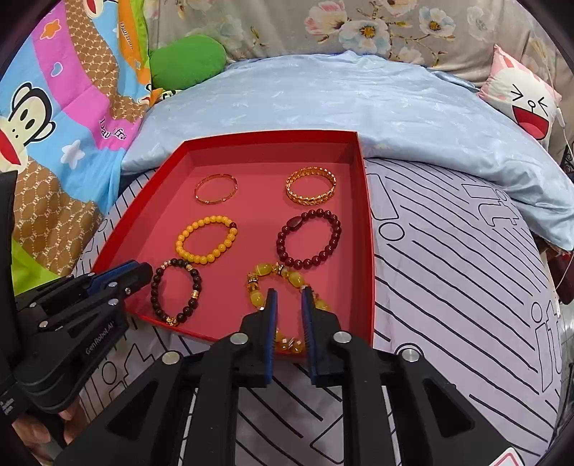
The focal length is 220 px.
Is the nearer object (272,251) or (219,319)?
(219,319)

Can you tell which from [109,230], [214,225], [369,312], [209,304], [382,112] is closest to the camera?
[369,312]

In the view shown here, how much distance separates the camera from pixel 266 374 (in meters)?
0.065

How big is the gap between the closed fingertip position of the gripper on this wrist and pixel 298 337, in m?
0.040

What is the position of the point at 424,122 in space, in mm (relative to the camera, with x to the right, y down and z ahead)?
(231, -201, 284)

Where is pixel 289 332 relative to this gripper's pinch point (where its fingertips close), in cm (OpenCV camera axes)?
(0.0, 3.1, 2.4)

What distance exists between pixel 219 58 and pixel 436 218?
3.281ft

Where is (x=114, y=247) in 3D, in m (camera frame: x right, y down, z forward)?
(-0.181, 0.007, 0.180)

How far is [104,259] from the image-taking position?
167 millimetres

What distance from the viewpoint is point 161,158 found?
12.03 inches

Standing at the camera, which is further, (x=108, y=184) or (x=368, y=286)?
(x=108, y=184)

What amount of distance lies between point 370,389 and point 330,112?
36.2cm

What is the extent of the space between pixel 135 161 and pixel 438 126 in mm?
537

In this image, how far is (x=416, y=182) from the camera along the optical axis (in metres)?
0.237

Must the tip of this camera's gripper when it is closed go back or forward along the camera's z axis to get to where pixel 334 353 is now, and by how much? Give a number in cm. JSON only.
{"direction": "back", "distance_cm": 5.7}

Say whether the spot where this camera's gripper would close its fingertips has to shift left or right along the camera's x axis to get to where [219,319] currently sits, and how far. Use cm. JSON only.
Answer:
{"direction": "left", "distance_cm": 5.6}

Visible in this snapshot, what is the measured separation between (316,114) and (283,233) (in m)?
0.224

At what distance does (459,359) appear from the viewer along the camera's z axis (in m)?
0.115

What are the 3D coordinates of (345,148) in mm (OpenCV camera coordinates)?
(71, -114, 251)

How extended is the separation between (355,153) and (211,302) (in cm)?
21.6

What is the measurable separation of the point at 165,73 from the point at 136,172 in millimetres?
597

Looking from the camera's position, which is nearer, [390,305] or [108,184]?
[390,305]

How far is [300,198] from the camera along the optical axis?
227 mm

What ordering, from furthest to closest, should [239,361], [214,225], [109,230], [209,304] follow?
1. [109,230]
2. [214,225]
3. [209,304]
4. [239,361]

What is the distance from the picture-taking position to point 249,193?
255 mm

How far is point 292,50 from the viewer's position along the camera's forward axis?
27.77 inches

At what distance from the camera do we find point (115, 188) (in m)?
0.317
